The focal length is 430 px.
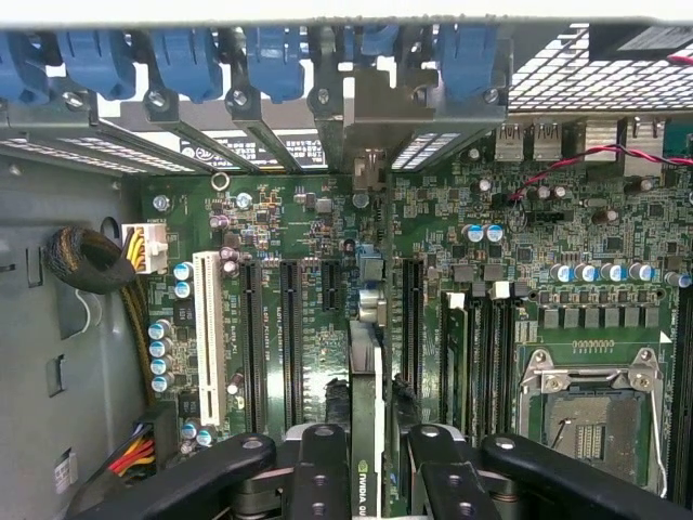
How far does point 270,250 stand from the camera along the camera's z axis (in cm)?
21.6

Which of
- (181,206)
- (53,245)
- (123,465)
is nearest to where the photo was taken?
(53,245)

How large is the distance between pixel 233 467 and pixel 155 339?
0.472 ft

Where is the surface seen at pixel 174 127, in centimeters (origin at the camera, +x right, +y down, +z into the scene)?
(-4.5, -3.6, 11.1)

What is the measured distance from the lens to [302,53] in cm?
9.8

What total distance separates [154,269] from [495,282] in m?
0.161

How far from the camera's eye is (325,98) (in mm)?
104

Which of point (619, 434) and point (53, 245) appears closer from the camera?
point (53, 245)

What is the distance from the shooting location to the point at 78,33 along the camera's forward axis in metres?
0.087

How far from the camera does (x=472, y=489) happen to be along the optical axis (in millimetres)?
77

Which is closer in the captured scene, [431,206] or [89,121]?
[89,121]

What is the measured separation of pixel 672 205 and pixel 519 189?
0.303 feet

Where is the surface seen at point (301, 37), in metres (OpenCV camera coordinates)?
(-0.010, -0.052, 0.097)

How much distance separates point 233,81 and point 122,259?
110mm

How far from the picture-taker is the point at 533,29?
0.312 ft

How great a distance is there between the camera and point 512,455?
0.092 metres

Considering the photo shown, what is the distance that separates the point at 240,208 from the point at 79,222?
0.070 meters

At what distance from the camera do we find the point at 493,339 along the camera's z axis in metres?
0.219

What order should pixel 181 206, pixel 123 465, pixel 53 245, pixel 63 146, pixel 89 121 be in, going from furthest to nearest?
pixel 181 206 > pixel 123 465 > pixel 53 245 > pixel 63 146 > pixel 89 121

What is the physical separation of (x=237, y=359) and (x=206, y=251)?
0.057 meters

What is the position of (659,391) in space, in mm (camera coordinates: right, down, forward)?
(166, 67, 223)

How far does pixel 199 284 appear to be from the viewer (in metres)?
0.206

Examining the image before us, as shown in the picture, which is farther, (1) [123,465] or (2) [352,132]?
(1) [123,465]
